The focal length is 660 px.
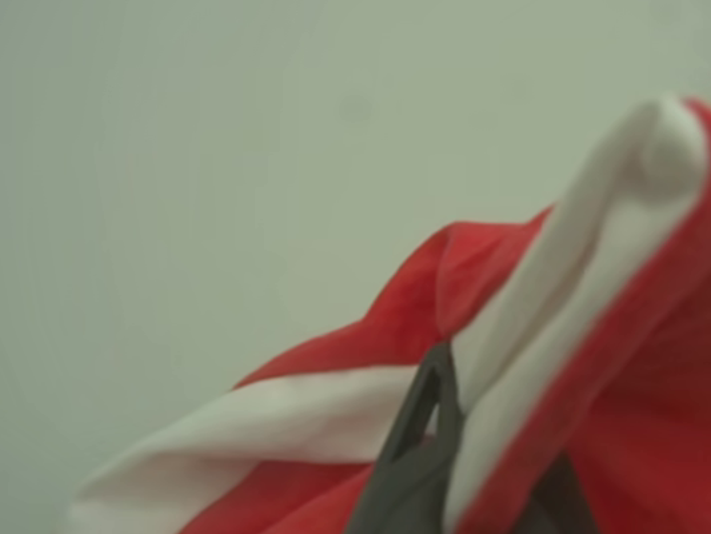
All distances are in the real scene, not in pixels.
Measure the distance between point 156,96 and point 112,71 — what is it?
0.03 meters

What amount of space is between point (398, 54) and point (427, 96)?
0.03 meters

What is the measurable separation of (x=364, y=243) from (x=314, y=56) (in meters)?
0.13

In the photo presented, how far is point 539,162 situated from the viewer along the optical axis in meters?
0.49

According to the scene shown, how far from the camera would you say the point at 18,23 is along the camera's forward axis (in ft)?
1.40

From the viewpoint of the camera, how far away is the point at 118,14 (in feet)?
1.43

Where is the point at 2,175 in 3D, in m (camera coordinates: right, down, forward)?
(-0.201, -0.051, 0.437)

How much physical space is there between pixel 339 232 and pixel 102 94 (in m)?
0.16

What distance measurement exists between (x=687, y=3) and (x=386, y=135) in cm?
25.9

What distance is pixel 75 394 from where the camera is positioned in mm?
464

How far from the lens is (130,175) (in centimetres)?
45.0

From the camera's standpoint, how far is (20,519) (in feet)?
1.53

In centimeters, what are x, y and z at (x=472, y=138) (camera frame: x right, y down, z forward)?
(8.7, -9.5, 48.5)

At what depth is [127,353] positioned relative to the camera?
1.527ft

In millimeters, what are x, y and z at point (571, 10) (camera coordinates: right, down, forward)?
(159, -190, 480)

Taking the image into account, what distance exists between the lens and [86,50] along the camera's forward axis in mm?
436

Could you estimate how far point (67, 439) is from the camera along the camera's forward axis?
1.532 feet

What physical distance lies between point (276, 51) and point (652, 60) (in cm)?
27.7
